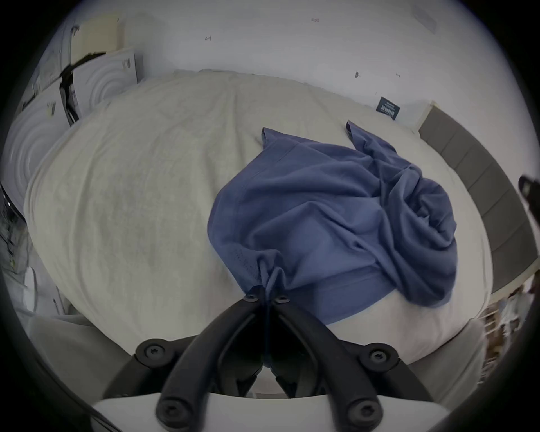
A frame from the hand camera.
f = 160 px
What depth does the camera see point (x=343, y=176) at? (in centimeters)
It's roughly 18.4 centimeters from the lens.
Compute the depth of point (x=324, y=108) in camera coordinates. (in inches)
14.6 inches, roughly.
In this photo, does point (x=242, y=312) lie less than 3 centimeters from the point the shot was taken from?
no
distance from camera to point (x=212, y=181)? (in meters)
Depth: 0.161 meters.
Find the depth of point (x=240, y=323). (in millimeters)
It's roughly 64 millimeters from the lens.
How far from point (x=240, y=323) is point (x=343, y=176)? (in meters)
approx 0.189 meters
